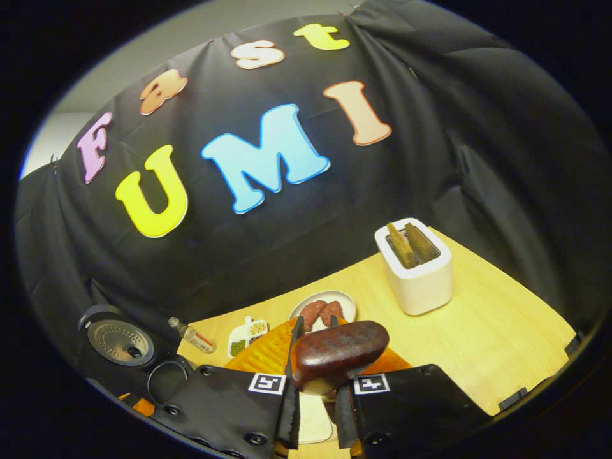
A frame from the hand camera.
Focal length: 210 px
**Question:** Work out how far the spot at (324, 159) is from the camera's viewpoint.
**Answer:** About 0.641 metres

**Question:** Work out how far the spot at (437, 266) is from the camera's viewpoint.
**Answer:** About 0.321 metres

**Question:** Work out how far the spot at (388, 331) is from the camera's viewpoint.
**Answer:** About 0.397 metres

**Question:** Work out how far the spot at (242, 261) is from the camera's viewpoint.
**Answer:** About 0.710 metres

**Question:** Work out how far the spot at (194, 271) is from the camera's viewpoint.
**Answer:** About 0.687 metres

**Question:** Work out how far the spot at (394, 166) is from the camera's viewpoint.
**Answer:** About 0.695 metres

